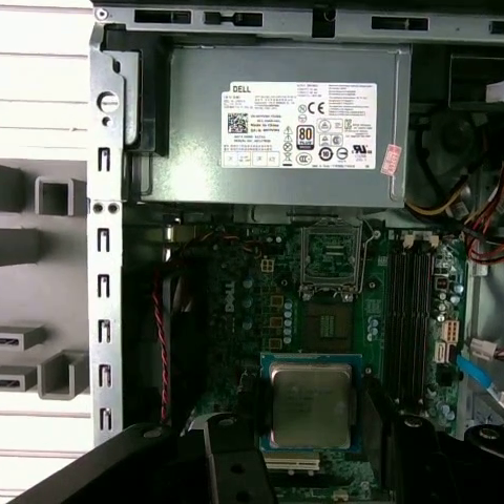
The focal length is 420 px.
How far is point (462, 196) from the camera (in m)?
0.361
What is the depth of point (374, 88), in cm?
20.7
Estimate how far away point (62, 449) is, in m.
0.382
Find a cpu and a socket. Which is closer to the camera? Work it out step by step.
Cpu: pixel (309, 404), depth ≈ 15.4 cm
Socket: pixel (334, 257), depth ≈ 35.4 cm
Comparison: 15.4 < 35.4
Closer to the camera: cpu
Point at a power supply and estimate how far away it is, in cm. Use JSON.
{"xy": [275, 126], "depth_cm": 20.8}
